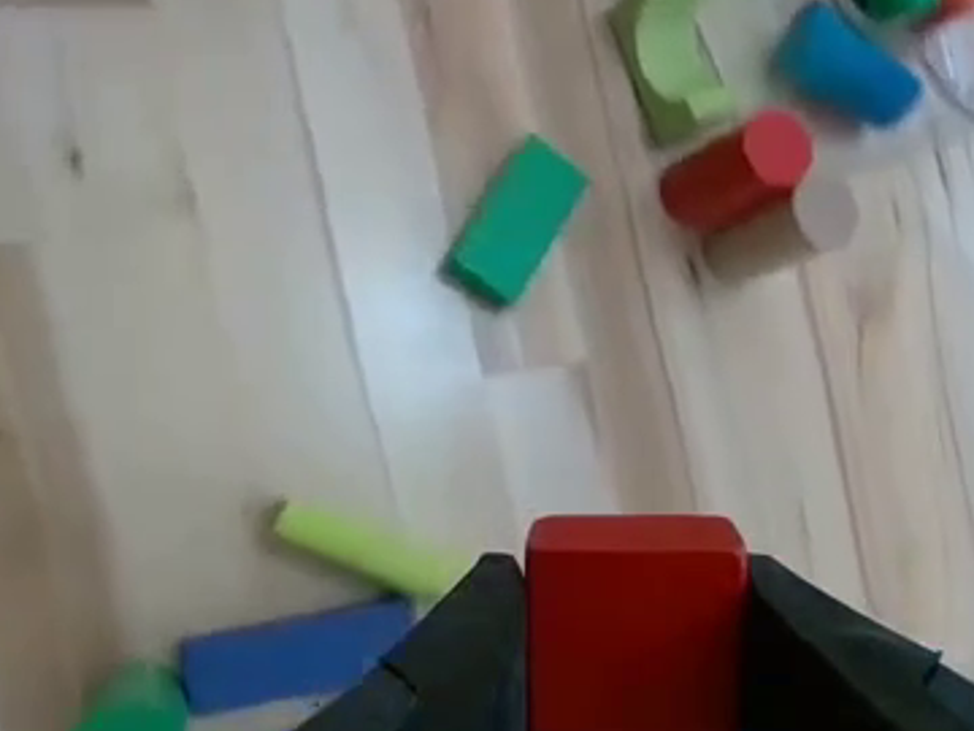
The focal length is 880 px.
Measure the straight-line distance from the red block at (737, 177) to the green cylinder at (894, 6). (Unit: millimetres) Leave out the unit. 145
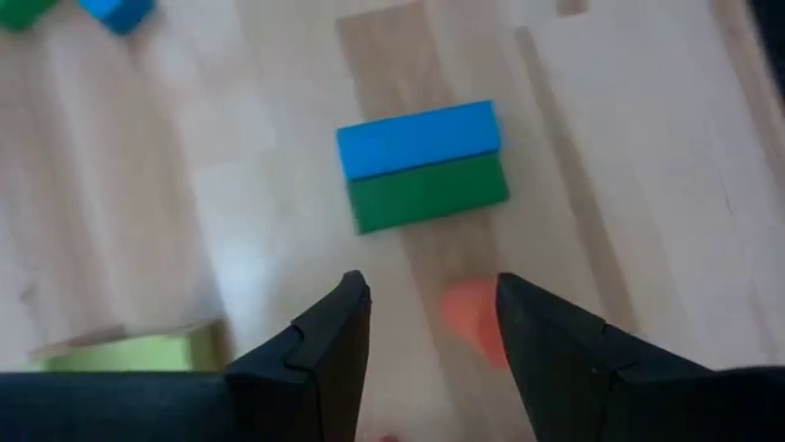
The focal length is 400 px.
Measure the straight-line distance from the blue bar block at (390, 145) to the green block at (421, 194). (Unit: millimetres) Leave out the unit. 26
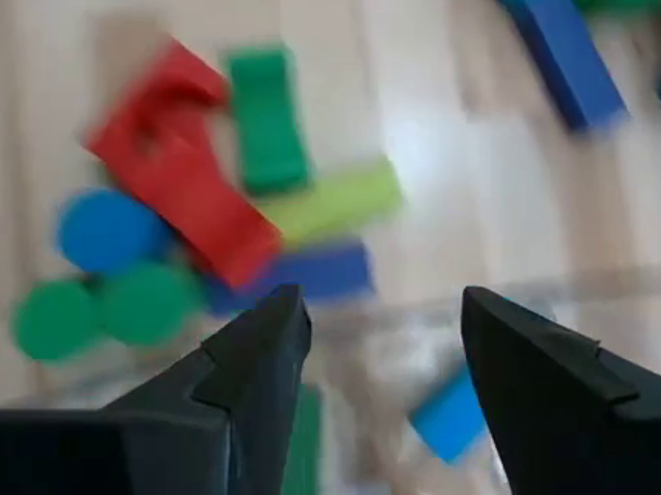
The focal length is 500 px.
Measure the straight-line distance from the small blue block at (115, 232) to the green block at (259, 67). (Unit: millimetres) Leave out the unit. 93
